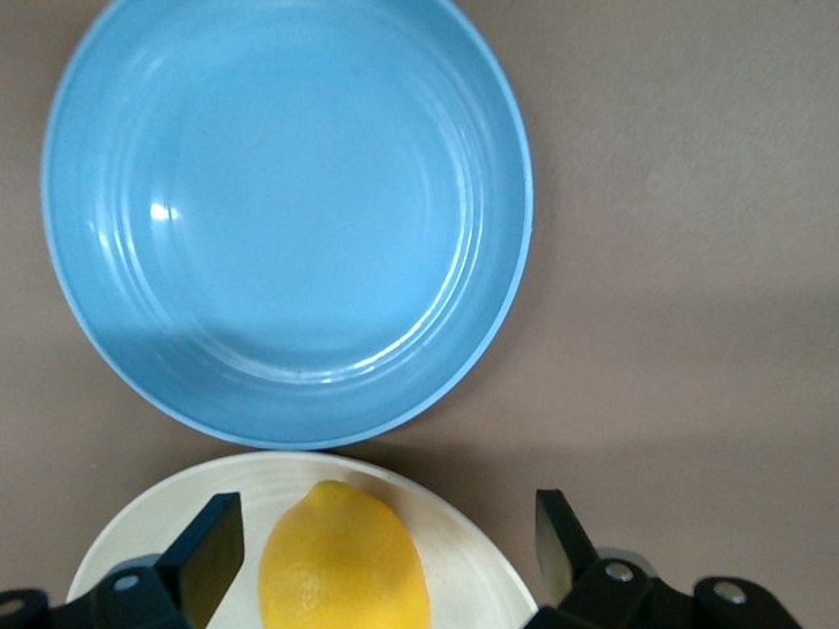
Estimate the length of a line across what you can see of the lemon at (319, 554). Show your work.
Actual size ~ 6.0 cm
Endpoints: (262, 554), (418, 554)
Size in the image = 418 - 262 = 156 px
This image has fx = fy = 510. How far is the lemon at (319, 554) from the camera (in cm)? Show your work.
Depth = focal length * actual size / size in the image = 510 * 6.0 / 156 = 19.6 cm
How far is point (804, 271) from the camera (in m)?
0.20
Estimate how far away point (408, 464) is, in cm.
23.1
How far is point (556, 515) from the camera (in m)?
0.13
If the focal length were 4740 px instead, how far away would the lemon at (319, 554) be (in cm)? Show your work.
Depth = focal length * actual size / size in the image = 4740 * 6.0 / 156 = 182.3 cm
